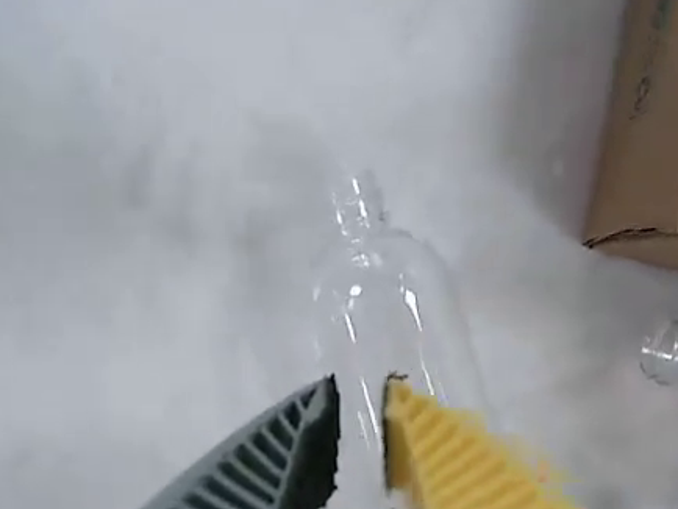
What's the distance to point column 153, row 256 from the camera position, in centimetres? about 20.2 cm
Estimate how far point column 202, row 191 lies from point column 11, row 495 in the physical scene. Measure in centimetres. about 9.5 cm
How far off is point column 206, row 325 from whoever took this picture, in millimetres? about 202 mm
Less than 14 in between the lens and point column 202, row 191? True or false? true
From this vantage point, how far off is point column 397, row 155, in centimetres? about 21.2 cm
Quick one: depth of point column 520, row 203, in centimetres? about 21.6 cm
